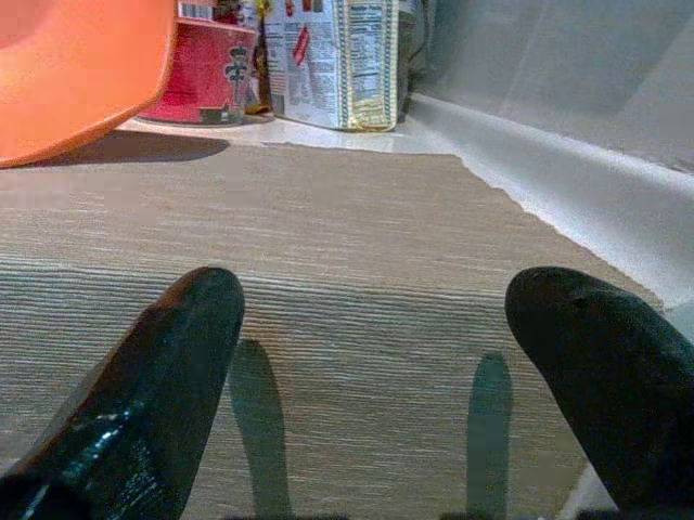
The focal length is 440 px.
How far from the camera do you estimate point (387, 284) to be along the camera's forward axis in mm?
122

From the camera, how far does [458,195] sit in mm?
224

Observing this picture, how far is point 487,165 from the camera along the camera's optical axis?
0.287 metres

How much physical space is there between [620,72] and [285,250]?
0.167 meters

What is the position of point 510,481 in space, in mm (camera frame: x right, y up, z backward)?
(57, -78, -151)

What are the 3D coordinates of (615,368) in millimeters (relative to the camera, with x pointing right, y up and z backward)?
(42, -18, -68)

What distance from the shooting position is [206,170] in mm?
223

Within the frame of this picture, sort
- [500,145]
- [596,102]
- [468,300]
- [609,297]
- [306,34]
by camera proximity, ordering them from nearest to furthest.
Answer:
[609,297]
[468,300]
[596,102]
[500,145]
[306,34]

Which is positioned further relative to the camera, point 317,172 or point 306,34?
point 306,34

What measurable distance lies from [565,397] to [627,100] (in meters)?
0.158

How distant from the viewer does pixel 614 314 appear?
2.81 inches

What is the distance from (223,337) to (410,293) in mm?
54

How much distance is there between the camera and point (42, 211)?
0.147 m

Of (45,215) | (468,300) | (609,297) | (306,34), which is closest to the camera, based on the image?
(609,297)

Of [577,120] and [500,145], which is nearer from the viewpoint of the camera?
[577,120]

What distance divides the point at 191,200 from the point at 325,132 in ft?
0.873

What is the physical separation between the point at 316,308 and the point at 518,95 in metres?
0.239

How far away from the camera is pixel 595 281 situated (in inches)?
3.26

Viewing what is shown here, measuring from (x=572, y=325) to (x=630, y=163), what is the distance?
0.129 metres

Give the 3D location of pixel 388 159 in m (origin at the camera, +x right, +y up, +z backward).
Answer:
(0.029, 0.066, -0.300)

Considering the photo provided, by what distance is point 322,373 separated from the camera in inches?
5.07

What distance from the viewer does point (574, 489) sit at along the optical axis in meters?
0.150

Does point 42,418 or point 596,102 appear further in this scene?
point 596,102
